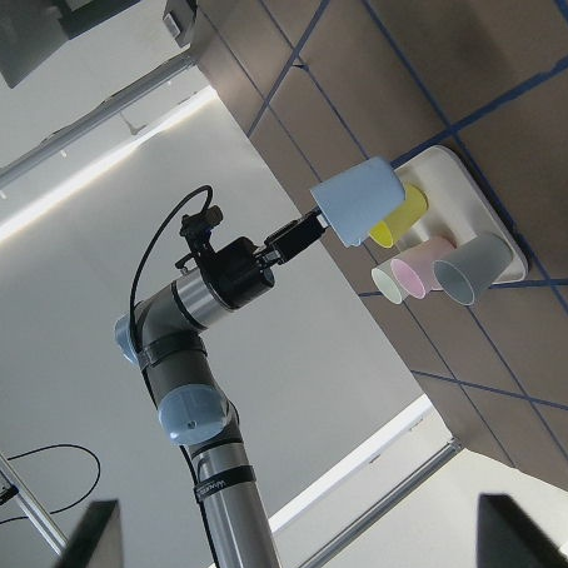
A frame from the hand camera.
Figure out the length of the IKEA cup @ x=477, y=263. [meters] No need to be exact. Answer in JSON.
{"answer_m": 0.10}
To grasp the IKEA cup @ x=477, y=263, what opening width is needed? [meters] No need to be exact. Answer in JSON.
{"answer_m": 0.06}
